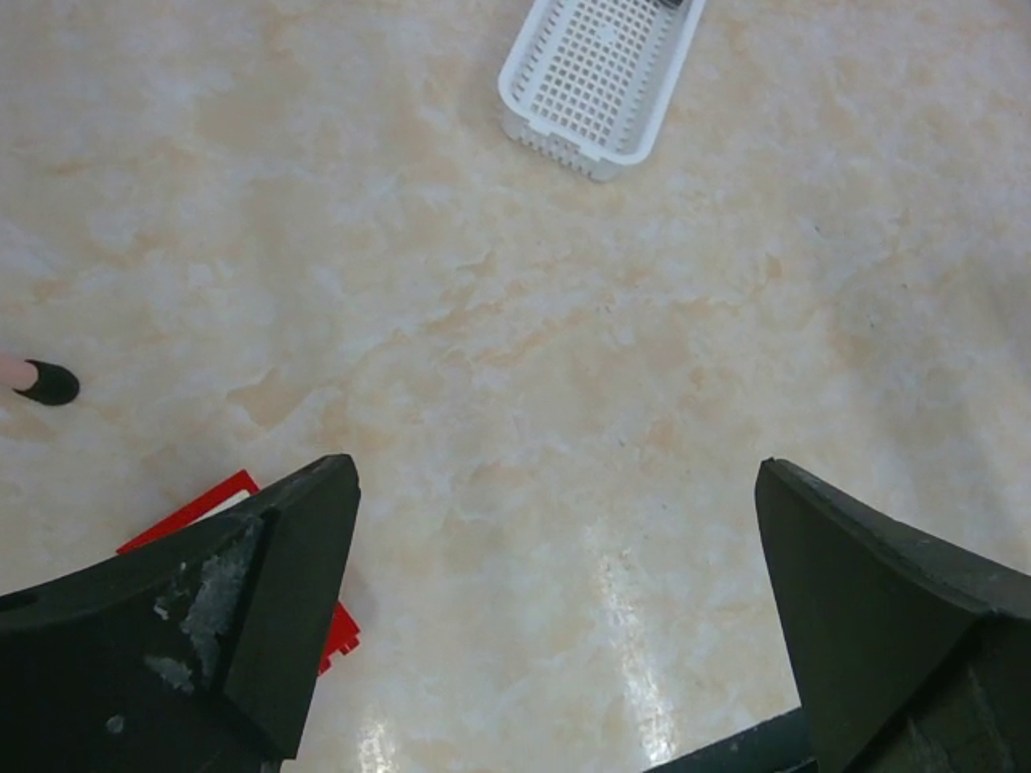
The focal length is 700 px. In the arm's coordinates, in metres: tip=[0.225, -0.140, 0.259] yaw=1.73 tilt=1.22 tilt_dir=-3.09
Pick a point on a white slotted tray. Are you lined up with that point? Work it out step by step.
White slotted tray: pixel (598, 52)
Spot straight below the gripper: (419, 569)
Error right in the image ≈ 0.104 m
Error up in the image ≈ 0.367 m
Image right, in the arm's axes = (cos(yaw), sin(yaw)) = (cos(1.73), sin(1.73)) = (-0.159, 0.987)
Image up, in the arm's axes = (-sin(yaw), cos(yaw)) = (-0.987, -0.159)
Move = error right * image right + error up * image up = 0.104 * (-0.159, 0.987) + 0.367 * (-0.987, -0.159) = (-0.379, 0.044) m
New position = tip + move = (0.225, -0.140) + (-0.379, 0.044) = (-0.154, -0.096) m
Length of the move = sqrt((-0.379)^2 + 0.044^2) = 0.382 m
Lined up (within 0.02 m)? 0.382 >= 0.02, so no
